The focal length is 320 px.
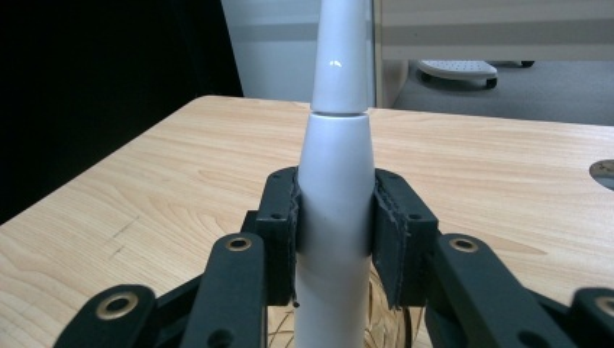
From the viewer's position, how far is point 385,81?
54.28 inches

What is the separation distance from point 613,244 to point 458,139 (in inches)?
6.03

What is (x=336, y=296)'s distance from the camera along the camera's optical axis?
0.092m

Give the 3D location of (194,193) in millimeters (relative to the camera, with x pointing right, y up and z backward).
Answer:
(-116, -21, -326)

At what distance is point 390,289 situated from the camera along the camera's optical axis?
0.080 metres

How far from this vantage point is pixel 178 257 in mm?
261

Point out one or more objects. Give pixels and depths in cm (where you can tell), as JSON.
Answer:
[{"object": "white electric toothbrush", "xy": [333, 180], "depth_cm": 8.7}, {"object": "amber glass cup", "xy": [387, 328]}]

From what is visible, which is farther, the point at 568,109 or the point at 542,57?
the point at 568,109

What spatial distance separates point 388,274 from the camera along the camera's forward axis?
0.082m

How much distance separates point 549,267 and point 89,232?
1.263 ft

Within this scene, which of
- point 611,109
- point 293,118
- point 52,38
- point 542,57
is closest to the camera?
point 293,118

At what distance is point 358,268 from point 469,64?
1.748 meters

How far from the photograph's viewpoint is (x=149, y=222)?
302 mm

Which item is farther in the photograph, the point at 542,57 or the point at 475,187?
the point at 542,57

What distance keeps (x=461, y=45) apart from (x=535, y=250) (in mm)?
1113

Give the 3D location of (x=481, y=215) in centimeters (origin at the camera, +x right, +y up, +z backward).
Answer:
(13.9, -3.3, -24.9)

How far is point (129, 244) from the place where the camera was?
283 millimetres

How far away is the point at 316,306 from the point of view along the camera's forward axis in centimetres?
9.3
